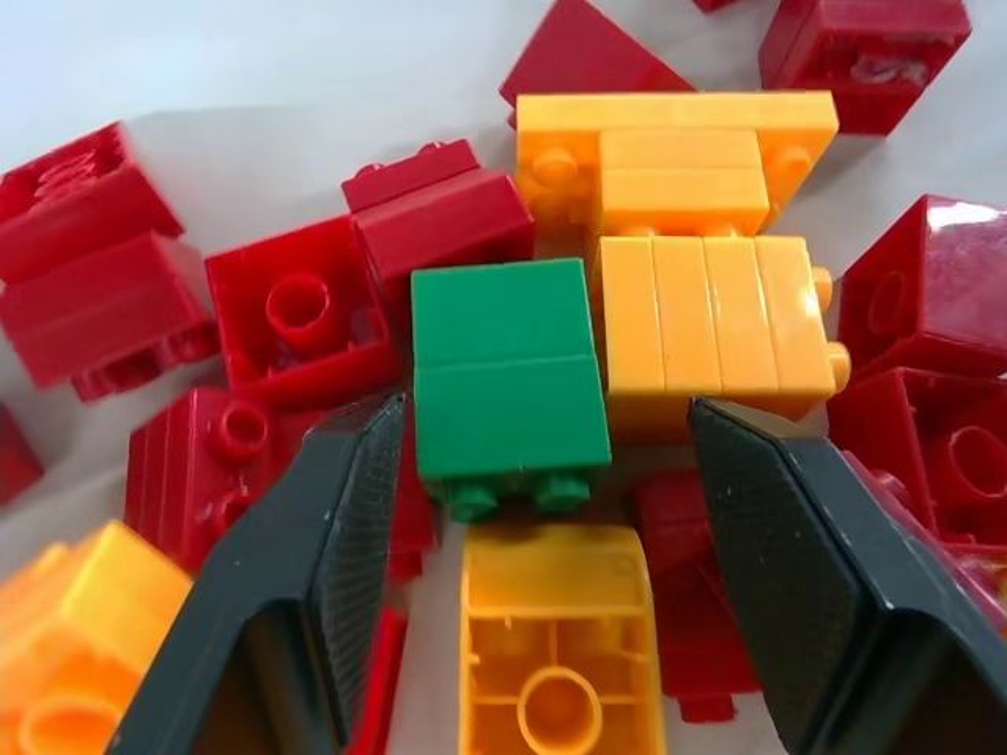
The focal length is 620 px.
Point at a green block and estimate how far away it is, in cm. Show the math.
Position in the image: (505, 387)
Edges: (494, 264), (517, 493)
Size in the image = sqrt((517 - 494)^2 + (493 - 264)^2) = 230 px
Actual size ≈ 3.9 cm
Depth = focal length * actual size / size in the image = 620 * 3.9 / 230 = 10.5 cm
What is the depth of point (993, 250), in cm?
10.8
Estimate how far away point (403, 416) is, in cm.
10.2
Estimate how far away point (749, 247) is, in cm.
10.9
